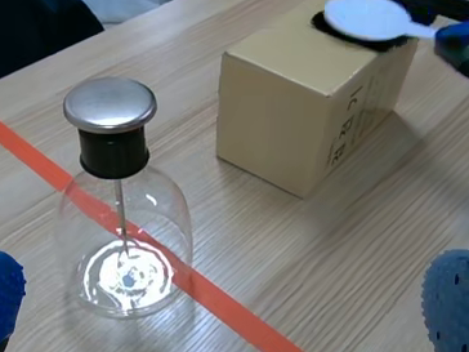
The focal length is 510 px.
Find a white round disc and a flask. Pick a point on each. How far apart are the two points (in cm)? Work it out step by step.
White round disc: pixel (362, 16), depth ≈ 41.0 cm
Flask: pixel (119, 257), depth ≈ 32.2 cm
Difference across the image ≈ 27.0 cm
Depth difference = 41.0 - 32.2 = 8.8 cm
Distance = √(difference across the image² + depth difference²) = √(27.0² + 8.8²) = 28.4 cm
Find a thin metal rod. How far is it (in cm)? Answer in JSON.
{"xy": [119, 186], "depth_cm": 29.5}
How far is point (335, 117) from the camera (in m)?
0.386
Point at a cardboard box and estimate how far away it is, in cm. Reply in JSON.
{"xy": [304, 93], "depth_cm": 37.1}
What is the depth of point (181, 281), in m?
0.358
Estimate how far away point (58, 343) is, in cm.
34.5
